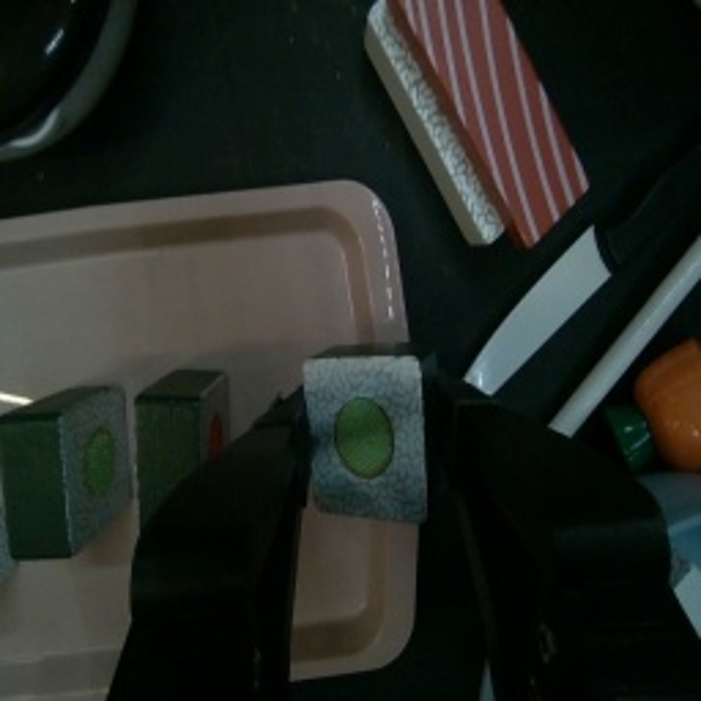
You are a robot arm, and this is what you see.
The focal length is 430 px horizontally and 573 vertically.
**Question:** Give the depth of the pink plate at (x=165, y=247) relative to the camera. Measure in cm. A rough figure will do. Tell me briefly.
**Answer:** The pink plate at (x=165, y=247) sits about 17 cm away.

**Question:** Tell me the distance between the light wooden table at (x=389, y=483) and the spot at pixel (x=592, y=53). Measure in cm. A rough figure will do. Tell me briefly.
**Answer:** I can't see the light wooden table here.

